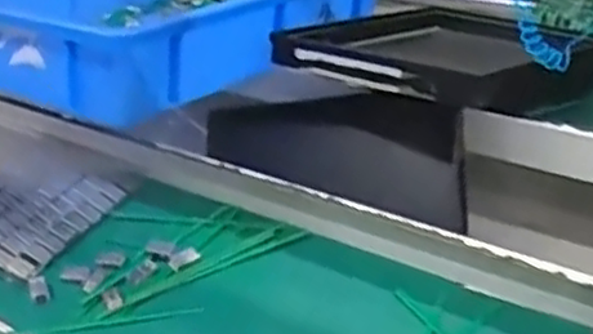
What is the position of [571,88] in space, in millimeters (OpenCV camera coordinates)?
(247, -73, 790)

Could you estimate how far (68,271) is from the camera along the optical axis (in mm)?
620

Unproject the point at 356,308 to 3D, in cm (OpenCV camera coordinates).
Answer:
(3.9, 9.5, 57.8)

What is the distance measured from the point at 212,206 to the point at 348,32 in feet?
0.767

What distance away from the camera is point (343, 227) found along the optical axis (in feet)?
2.048

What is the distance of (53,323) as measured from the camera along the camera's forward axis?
0.578m

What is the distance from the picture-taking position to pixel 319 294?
0.588 metres

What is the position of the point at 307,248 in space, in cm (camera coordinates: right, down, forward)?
(0.7, 6.0, 63.0)

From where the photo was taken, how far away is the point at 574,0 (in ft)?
3.223

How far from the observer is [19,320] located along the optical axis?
577 millimetres

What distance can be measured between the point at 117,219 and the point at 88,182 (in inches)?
2.03

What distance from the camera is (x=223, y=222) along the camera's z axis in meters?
0.658

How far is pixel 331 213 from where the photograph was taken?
622 mm

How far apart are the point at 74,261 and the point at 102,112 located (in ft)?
0.382

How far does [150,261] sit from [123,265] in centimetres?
2.1

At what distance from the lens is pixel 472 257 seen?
57.1 cm

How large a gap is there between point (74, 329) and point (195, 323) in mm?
85

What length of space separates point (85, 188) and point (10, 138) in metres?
0.182
